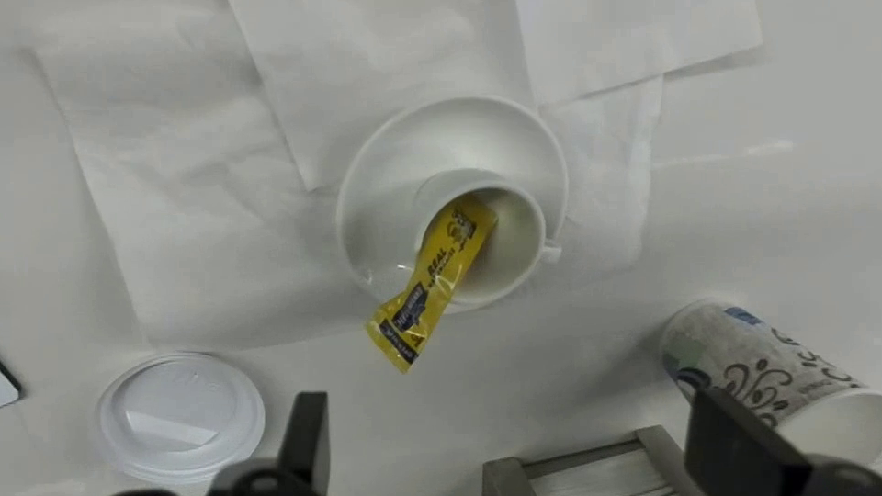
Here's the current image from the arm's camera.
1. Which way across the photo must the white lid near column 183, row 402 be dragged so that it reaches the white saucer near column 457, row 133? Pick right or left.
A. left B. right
B
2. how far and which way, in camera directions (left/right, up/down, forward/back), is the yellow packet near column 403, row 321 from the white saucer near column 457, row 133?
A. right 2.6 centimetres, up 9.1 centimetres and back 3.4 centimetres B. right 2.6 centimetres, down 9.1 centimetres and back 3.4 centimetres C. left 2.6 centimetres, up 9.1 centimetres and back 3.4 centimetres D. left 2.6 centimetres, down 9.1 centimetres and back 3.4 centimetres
D
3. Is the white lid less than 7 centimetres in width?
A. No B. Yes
A
